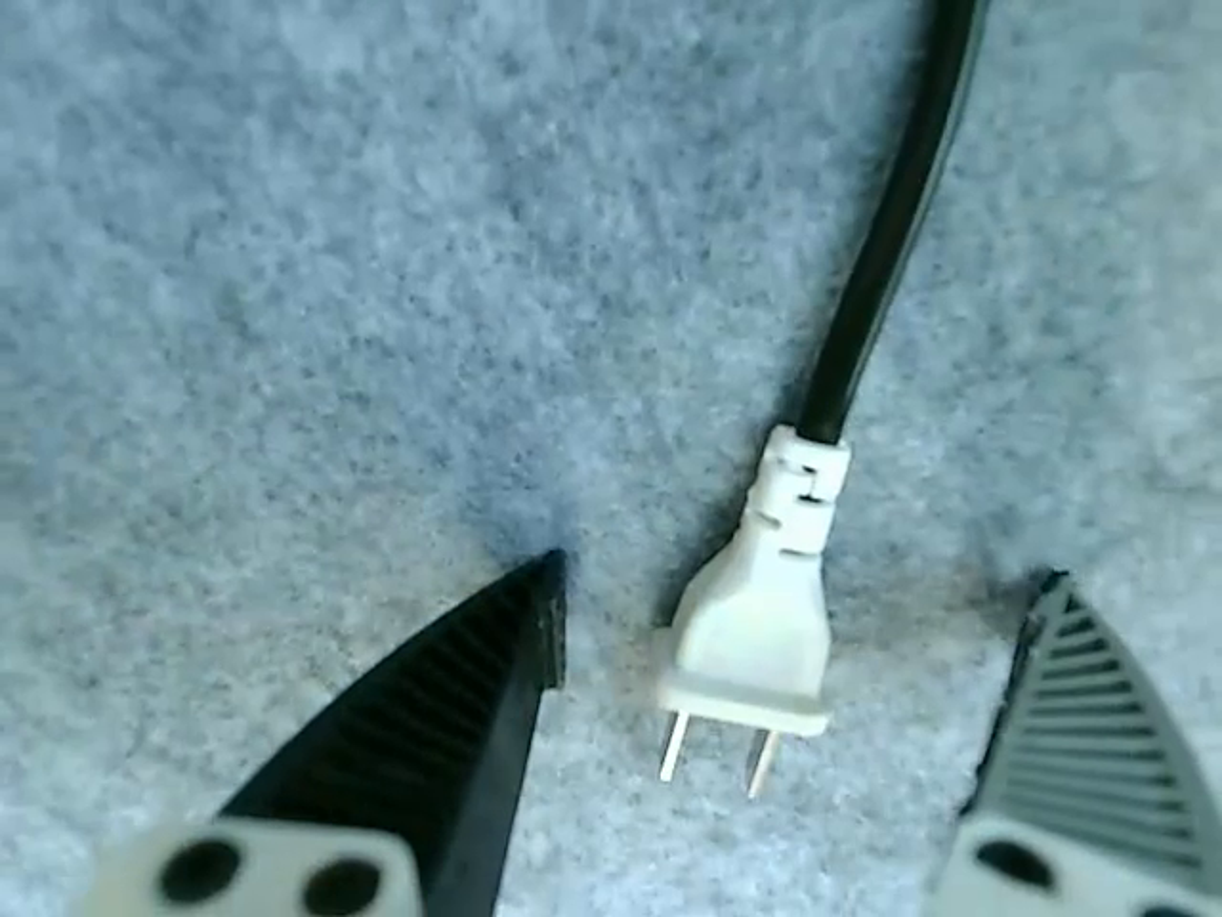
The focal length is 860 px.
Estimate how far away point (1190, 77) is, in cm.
9.8
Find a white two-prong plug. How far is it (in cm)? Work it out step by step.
Position in the image: (739, 658)
Edge pixels: (680, 603), (825, 616)
Span in pixels = √((825 - 680)² + (616 - 603)²) = 146 px
Actual span ≈ 2.0 cm
Depth = focal length · actual span / span in pixels = 860 · 2.0 / 146 = 11.8 cm
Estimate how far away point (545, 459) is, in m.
0.121
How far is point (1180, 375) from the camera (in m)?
0.112
